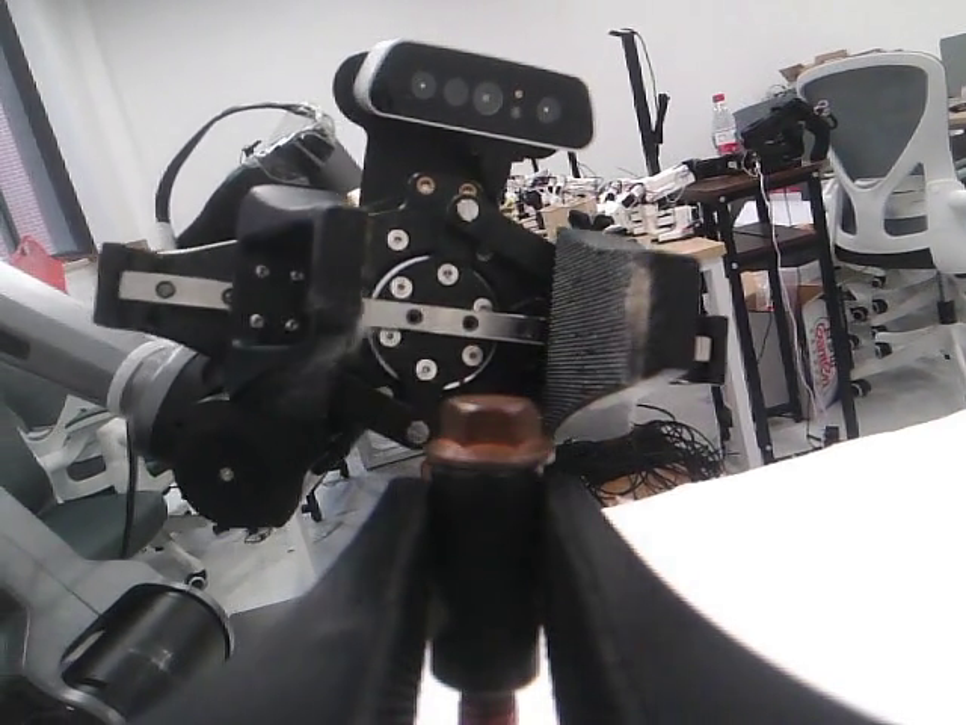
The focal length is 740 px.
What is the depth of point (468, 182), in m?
0.215
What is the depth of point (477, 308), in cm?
21.0
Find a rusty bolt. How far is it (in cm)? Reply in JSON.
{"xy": [485, 429], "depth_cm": 10.8}
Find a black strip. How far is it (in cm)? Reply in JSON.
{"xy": [11, 46], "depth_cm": 386.3}
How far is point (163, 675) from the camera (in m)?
0.364
